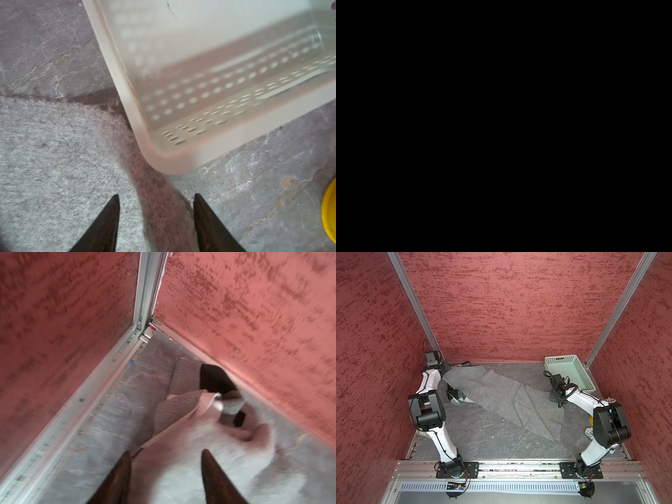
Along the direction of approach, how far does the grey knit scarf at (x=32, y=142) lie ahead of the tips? 2.3 inches
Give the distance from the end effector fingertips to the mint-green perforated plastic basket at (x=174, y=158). 1.6 inches
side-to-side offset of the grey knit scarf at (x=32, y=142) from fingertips left: 5.0 inches
